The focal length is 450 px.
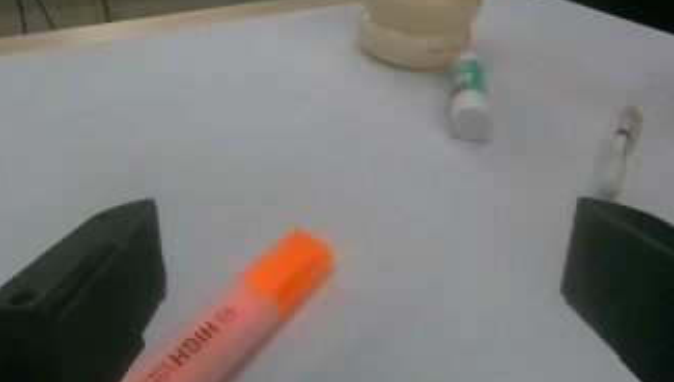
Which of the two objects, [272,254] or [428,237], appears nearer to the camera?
[272,254]

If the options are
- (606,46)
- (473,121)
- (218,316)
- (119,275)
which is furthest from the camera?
(606,46)

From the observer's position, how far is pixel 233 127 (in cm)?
29.6

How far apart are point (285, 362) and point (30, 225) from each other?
0.144 m

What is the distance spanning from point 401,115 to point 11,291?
0.960ft

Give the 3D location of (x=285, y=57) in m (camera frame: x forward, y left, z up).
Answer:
(0.385, 0.045, 0.115)

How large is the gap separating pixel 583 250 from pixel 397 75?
1.033ft

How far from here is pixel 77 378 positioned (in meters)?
0.064

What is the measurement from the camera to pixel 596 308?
0.277ft

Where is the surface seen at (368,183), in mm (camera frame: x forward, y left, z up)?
(264, -18, 4)

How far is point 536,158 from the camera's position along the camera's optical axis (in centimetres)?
30.3

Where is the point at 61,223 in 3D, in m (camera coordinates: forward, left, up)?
(0.216, 0.136, -0.016)

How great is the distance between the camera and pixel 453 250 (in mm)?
230

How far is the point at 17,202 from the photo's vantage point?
0.733 ft

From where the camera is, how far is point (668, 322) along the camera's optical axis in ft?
0.228

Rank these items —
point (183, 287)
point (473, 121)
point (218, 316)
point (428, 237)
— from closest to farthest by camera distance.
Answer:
point (218, 316) → point (183, 287) → point (428, 237) → point (473, 121)

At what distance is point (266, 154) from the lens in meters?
0.277

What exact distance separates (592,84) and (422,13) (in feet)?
0.571

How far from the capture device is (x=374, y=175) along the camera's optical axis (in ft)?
0.887

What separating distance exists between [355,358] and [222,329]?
2.11 inches

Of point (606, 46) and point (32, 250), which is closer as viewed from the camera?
point (32, 250)

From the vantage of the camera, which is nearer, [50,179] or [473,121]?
[50,179]
